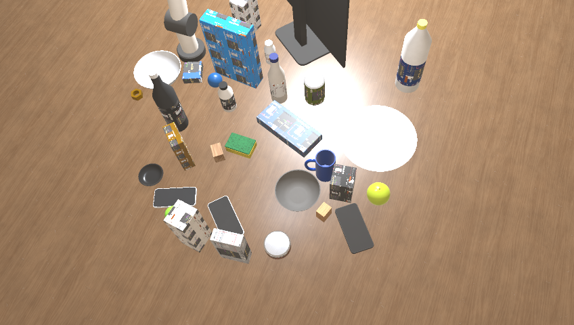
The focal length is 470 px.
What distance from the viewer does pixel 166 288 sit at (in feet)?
4.751

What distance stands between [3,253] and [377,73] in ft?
4.747

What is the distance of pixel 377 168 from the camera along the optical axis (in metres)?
1.569

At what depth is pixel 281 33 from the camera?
189.0 centimetres

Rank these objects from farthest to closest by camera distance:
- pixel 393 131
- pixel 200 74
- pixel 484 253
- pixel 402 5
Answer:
1. pixel 402 5
2. pixel 200 74
3. pixel 393 131
4. pixel 484 253

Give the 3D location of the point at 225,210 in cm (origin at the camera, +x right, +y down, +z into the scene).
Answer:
(-20.5, 15.8, 154.8)

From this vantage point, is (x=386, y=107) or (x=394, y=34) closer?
(x=386, y=107)

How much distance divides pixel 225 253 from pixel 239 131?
479 mm

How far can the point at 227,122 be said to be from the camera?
1720mm

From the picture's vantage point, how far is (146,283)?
1.459m

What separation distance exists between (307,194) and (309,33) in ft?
2.311

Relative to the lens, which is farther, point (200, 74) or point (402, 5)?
point (402, 5)

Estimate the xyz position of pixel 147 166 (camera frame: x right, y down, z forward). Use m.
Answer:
(-0.489, 0.013, 1.636)

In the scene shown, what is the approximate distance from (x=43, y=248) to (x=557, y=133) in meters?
1.772

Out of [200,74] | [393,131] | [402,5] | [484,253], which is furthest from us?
[402,5]

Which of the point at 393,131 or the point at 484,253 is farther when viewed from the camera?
the point at 393,131

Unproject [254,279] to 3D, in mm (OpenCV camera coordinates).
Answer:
(-99, 362, 1441)

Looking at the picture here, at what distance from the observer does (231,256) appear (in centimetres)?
144.1

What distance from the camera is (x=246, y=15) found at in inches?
70.84

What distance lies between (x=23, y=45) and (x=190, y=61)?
2.452ft

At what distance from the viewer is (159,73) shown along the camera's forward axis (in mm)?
1845

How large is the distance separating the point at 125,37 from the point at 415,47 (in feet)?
3.885

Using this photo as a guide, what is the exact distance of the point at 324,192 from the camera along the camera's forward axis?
5.123 feet
